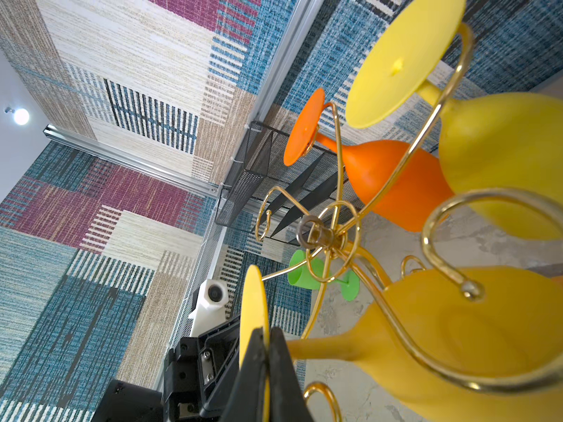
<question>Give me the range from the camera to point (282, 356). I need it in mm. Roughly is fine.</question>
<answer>I'd estimate 77 mm.</answer>
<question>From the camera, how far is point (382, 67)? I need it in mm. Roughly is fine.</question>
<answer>About 154 mm from the camera.</answer>
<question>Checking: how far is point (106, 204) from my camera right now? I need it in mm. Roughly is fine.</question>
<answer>About 703 mm.</answer>
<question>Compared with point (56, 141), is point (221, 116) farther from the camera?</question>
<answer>no</answer>
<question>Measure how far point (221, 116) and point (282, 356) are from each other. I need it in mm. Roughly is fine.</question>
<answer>It comes to 573 mm.</answer>
